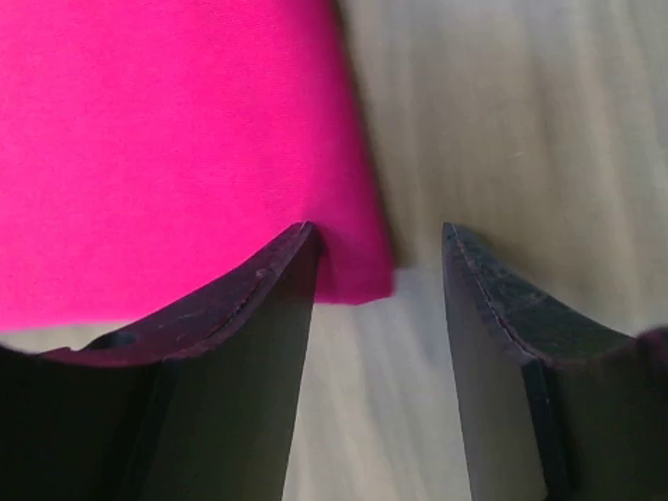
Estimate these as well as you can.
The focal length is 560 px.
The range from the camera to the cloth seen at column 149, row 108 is 15.6 cm.
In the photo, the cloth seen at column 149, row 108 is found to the left of the gripper.
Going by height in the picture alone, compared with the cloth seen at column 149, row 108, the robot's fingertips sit lower.
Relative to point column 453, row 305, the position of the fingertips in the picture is higher.
